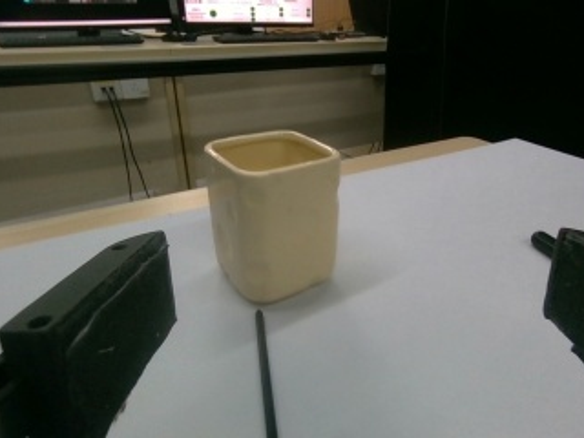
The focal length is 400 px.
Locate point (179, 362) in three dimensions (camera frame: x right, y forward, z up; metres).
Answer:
(-0.071, 0.257, -0.091)

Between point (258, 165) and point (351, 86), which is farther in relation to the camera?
point (351, 86)

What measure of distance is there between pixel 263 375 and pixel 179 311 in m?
0.090

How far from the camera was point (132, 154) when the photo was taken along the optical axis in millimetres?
1401

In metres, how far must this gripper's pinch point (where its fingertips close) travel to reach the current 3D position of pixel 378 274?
0.232

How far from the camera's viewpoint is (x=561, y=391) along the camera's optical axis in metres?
0.227

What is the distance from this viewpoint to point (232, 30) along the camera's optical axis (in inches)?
65.35

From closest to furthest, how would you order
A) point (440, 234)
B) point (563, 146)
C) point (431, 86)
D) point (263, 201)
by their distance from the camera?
1. point (263, 201)
2. point (440, 234)
3. point (563, 146)
4. point (431, 86)

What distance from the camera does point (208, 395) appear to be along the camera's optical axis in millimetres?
234

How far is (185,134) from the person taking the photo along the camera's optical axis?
4.853 ft

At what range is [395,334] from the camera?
0.272 metres

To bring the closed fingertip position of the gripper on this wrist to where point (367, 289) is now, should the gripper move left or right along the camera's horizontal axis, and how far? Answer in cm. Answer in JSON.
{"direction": "right", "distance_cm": 4.4}

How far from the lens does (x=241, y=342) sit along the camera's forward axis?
0.889ft

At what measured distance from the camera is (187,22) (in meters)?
1.570

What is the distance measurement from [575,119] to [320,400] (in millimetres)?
1176

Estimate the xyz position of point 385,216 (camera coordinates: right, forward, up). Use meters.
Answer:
(0.103, 0.425, 0.003)

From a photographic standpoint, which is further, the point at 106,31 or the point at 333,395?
the point at 106,31

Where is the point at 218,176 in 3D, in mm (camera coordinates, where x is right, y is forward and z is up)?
(-50, 276, 29)

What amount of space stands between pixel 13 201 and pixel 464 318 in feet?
4.585

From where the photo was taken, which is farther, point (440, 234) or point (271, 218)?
point (440, 234)

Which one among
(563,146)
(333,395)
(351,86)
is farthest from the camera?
(351,86)

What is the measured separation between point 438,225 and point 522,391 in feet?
0.673

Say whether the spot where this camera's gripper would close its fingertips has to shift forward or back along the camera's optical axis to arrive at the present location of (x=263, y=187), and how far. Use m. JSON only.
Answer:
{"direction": "forward", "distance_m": 0.138}

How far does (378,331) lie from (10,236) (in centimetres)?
40.4

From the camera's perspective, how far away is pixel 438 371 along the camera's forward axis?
0.243m

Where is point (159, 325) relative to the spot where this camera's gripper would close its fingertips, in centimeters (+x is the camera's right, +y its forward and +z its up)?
(-4.5, -2.7, -1.5)

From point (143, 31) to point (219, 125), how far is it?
45.7cm
